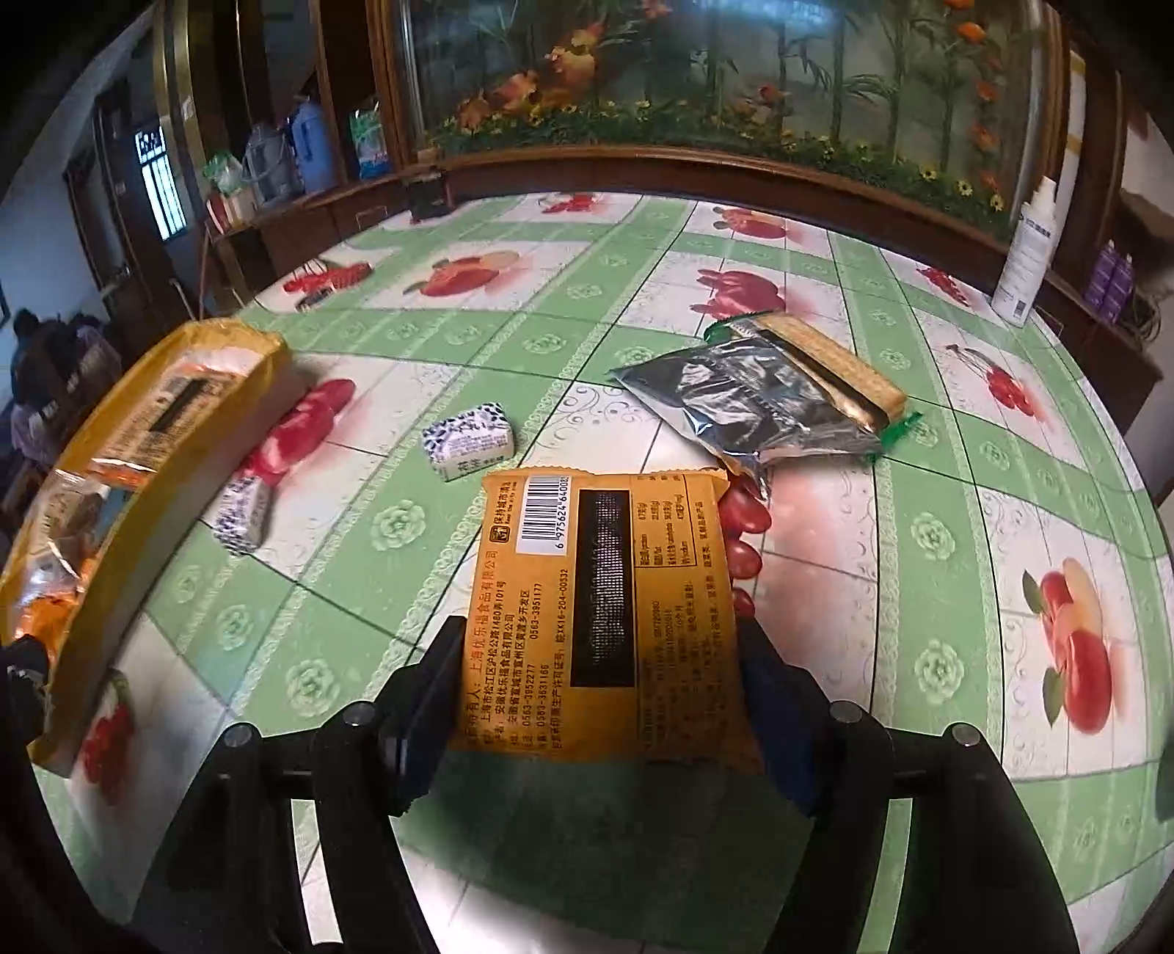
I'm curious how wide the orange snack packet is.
67 mm.
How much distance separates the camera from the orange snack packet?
110 mm.
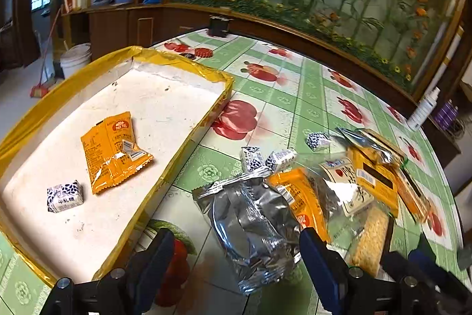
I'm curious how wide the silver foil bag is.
57 mm.
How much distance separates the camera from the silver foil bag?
143 mm.
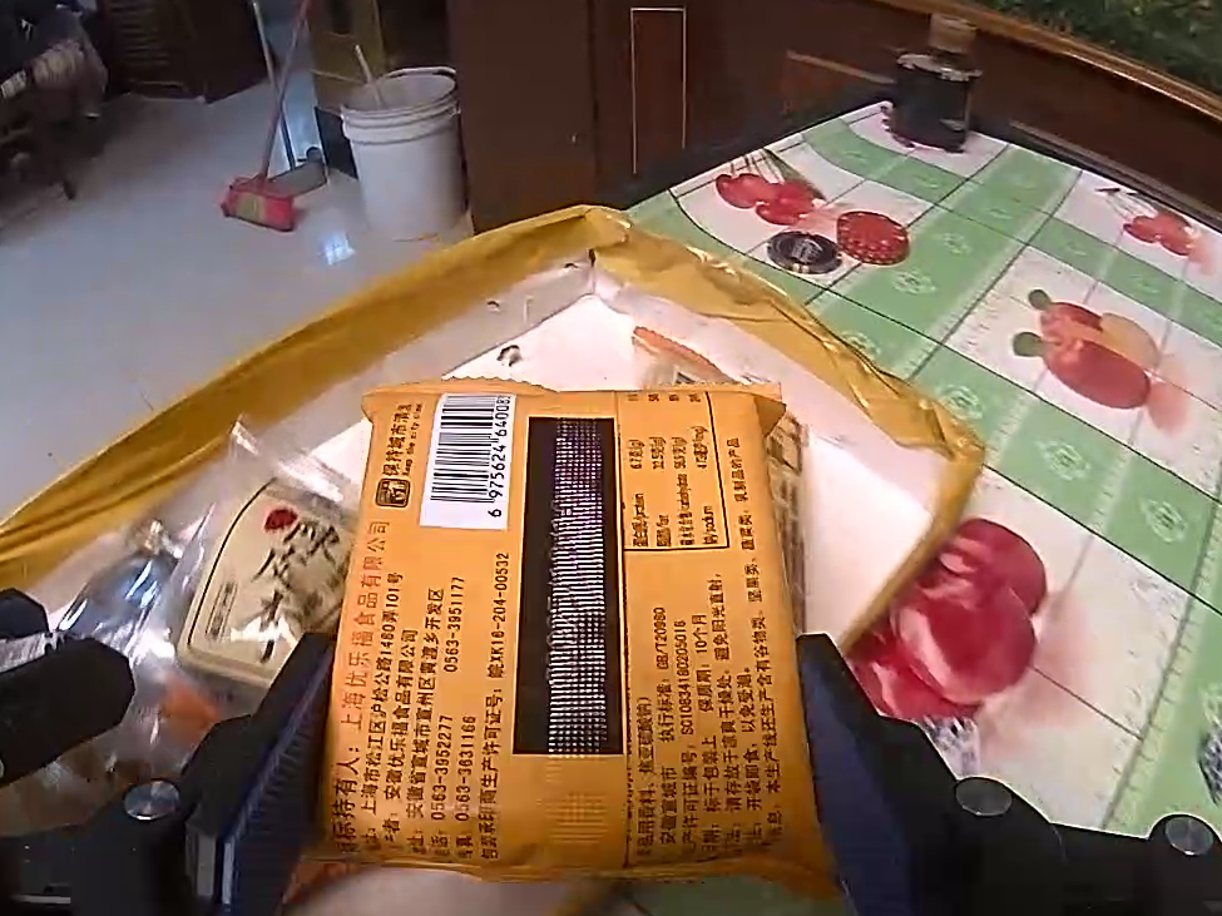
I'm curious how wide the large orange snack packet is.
67 mm.
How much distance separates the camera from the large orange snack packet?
109 mm.
